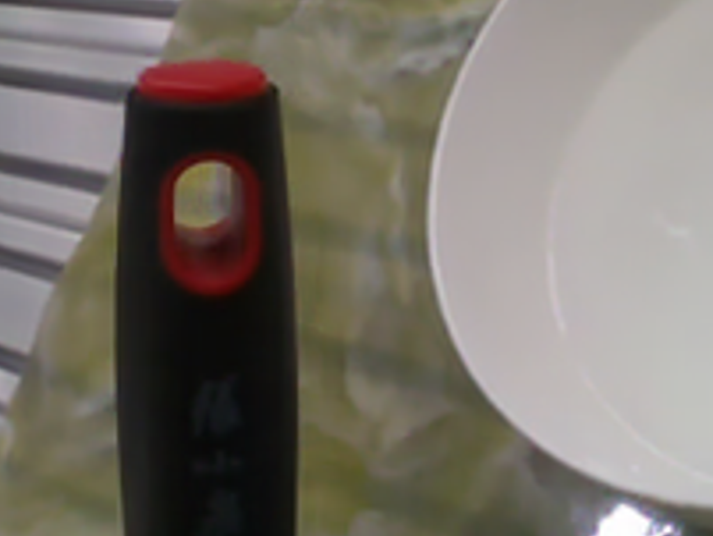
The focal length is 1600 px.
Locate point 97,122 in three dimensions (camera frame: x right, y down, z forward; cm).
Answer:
(-10.8, -6.1, 66.0)

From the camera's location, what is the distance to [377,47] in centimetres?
57.9

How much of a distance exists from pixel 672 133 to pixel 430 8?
14.5cm

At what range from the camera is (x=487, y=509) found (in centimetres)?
47.9

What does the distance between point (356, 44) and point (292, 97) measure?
3.1cm

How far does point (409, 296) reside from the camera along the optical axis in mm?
527

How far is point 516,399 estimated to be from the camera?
394 millimetres

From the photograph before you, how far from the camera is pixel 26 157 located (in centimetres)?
67.9

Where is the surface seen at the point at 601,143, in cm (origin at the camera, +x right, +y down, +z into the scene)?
(6.8, -3.5, 45.1)

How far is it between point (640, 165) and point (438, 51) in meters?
0.131

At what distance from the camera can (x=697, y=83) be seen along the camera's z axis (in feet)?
1.480

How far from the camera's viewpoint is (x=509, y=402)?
38.9 cm

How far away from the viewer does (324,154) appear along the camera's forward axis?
0.575 m

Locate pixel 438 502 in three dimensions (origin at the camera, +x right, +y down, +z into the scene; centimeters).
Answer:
(2.5, 7.1, 49.0)

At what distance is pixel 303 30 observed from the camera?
0.606 meters
